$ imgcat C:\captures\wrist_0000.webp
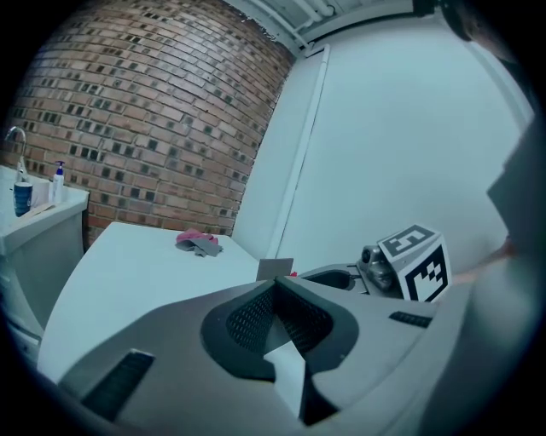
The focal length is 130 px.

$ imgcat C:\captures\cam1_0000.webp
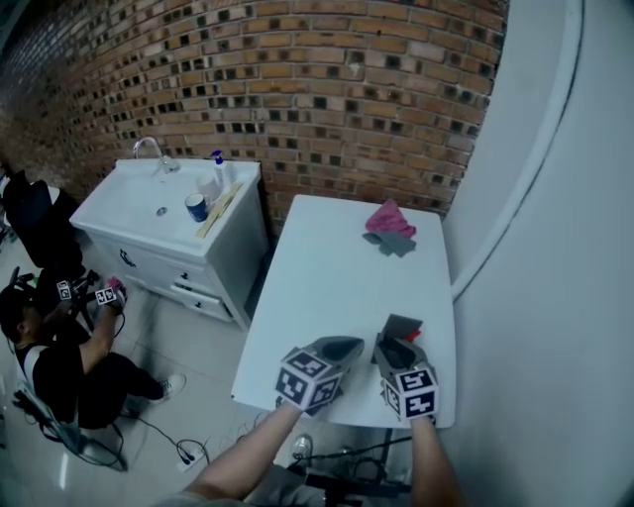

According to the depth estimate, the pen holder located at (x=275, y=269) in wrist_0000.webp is 22 cm from the camera.
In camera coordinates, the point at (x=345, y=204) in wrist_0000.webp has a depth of 38 cm.
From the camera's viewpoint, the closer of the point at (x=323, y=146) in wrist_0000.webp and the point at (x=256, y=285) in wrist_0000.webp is the point at (x=256, y=285) in wrist_0000.webp.
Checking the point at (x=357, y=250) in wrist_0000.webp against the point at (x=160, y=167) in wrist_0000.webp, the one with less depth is the point at (x=357, y=250) in wrist_0000.webp.
